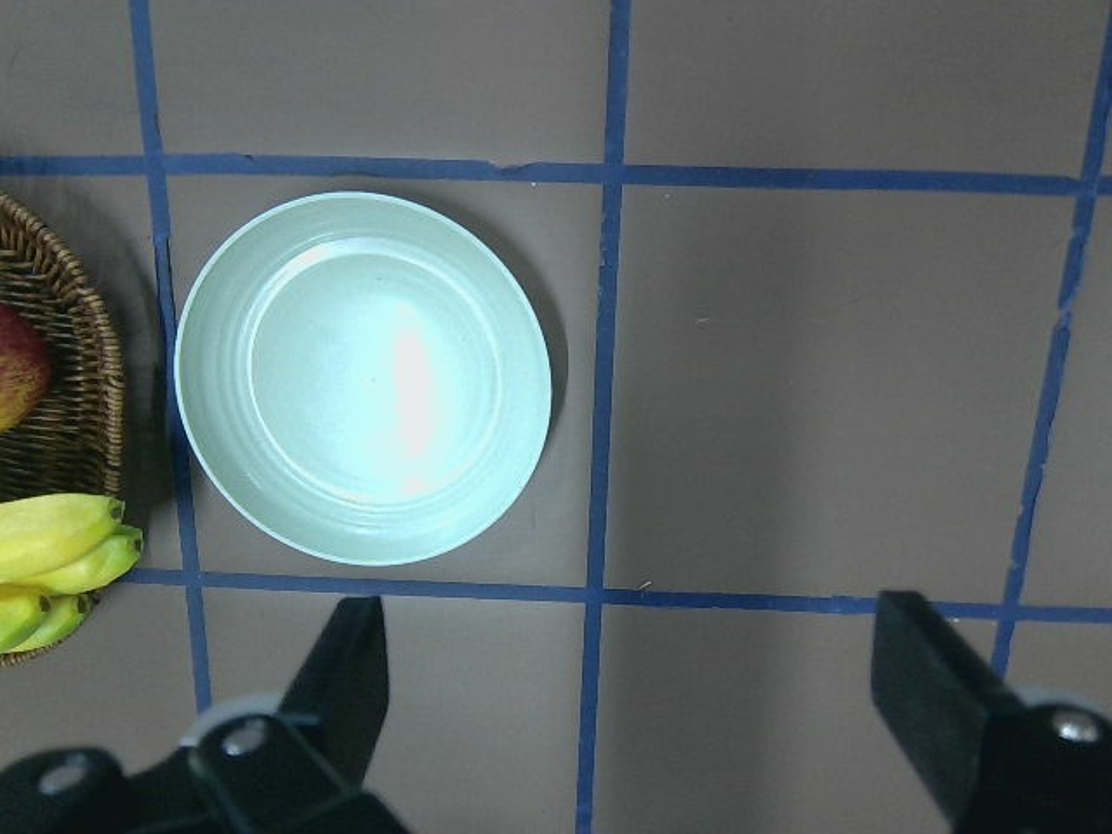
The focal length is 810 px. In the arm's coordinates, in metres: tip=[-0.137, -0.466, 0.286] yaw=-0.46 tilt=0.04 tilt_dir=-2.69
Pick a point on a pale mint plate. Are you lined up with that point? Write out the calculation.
Pale mint plate: at (365, 381)
Going straight down, the gripper lands at: (615, 363)
Error right in the image: about -0.134 m
Error up in the image: about -0.007 m
Image right, in the arm's axes = (cos(yaw), sin(yaw)) = (cos(-0.46), sin(-0.46)) = (0.896, -0.444)
Image up, in the arm's axes = (-sin(yaw), cos(yaw)) = (0.444, 0.896)
Move = error right * image right + error up * image up = -0.134 * (0.896, -0.444) + (-0.007) * (0.444, 0.896) = (-0.123, 0.053) m
New position = tip + move = (-0.137, -0.466) + (-0.123, 0.053) = (-0.260, -0.413) m
Length of the move = sqrt((-0.123)^2 + 0.053^2) = 0.134 m
Lined up (within 0.02 m)? 0.134 >= 0.02, so no
